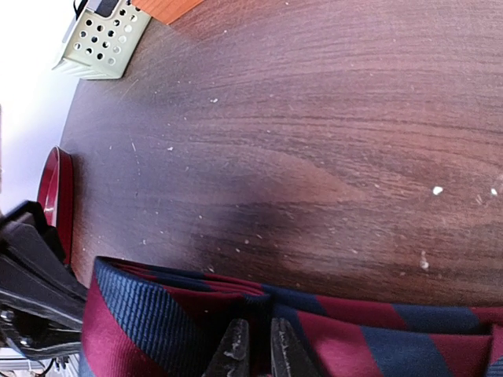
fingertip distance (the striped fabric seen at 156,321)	41 millimeters
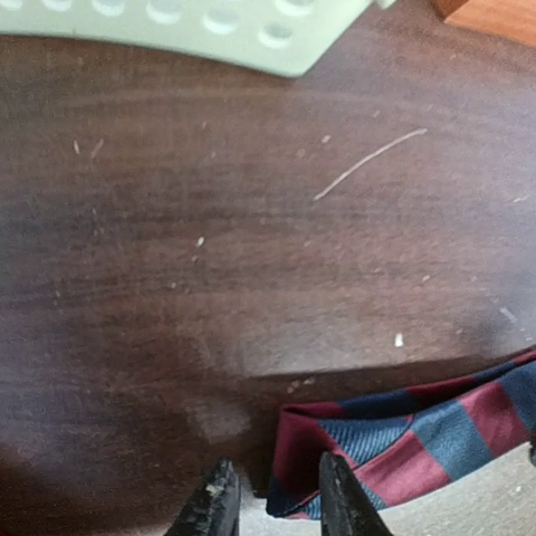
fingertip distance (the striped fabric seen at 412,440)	51 millimeters
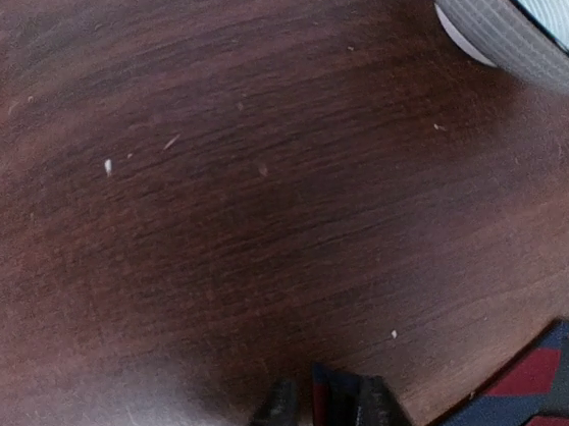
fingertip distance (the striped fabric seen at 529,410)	101 millimeters
